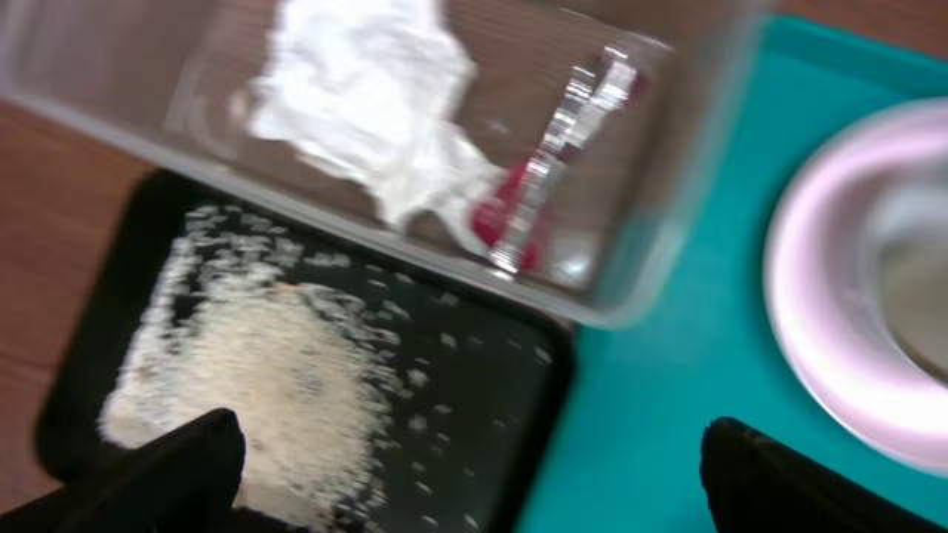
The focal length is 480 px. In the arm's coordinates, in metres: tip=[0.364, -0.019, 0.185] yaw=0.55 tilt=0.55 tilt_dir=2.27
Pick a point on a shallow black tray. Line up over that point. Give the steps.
Shallow black tray: at (501, 391)
Spot straight below the gripper: (502, 352)
Gap right in the image: about 0.000 m
Gap up in the image: about -0.023 m
Image right, in the arm's axes = (cos(yaw), sin(yaw)) = (cos(0.55), sin(0.55)) = (0.853, 0.523)
Image up, in the arm's axes = (-sin(yaw), cos(yaw)) = (-0.523, 0.853)
Move = gap right * image right + gap up * image up = 0.000 * (0.853, 0.523) + (-0.023) * (-0.523, 0.853) = (0.012, -0.020) m
Target = tip + move = (0.364, -0.019) + (0.012, -0.020) = (0.376, -0.039) m
Length of the move = sqrt(0.012^2 + (-0.020)^2) = 0.023 m
Lined up before moving (within 0.02 m)? 0.023 >= 0.02, so no
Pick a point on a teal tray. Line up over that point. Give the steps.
Teal tray: at (676, 372)
Spot straight below the gripper: (502, 352)
Gap right in the image: about 0.099 m
Gap up in the image: about -0.010 m
Image right, in the arm's axes = (cos(yaw), sin(yaw)) = (cos(0.55), sin(0.55)) = (0.853, 0.523)
Image up, in the arm's axes = (-sin(yaw), cos(yaw)) = (-0.523, 0.853)
Move = gap right * image right + gap up * image up = 0.099 * (0.853, 0.523) + (-0.010) * (-0.523, 0.853) = (0.090, 0.043) m
Target = tip + move = (0.364, -0.019) + (0.090, 0.043) = (0.454, 0.024) m
Length of the move = sqrt(0.090^2 + 0.043^2) = 0.100 m
Lined up before moving (within 0.02 m)? 0.100 >= 0.02, so no
